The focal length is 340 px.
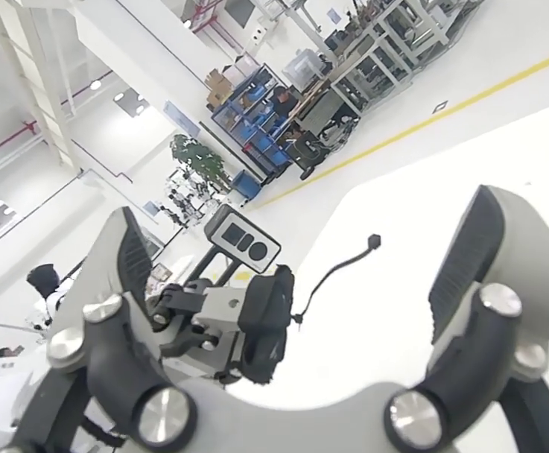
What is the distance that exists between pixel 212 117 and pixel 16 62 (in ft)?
11.11

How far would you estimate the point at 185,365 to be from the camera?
0.24 m

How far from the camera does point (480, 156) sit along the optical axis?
1.604ft

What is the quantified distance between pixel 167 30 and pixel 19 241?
4.70 metres

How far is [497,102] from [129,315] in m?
2.48

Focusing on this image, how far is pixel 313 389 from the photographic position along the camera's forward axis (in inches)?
19.39

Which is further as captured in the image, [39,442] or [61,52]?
[61,52]

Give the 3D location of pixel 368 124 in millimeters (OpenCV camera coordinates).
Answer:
(1150, -1261, 3844)

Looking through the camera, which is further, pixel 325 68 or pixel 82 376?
pixel 325 68

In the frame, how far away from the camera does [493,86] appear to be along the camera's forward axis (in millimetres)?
2087

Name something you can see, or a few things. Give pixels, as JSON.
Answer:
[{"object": "held zip tie", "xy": [341, 264]}]

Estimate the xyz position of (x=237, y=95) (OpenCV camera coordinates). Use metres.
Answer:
(-0.537, -1.989, 4.818)

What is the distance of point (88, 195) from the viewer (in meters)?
7.04

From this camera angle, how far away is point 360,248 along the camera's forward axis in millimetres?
624

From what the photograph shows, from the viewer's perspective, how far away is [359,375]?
0.44 meters

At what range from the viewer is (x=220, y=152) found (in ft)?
18.50

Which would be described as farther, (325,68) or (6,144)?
(6,144)

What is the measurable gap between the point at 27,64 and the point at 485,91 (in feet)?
21.17
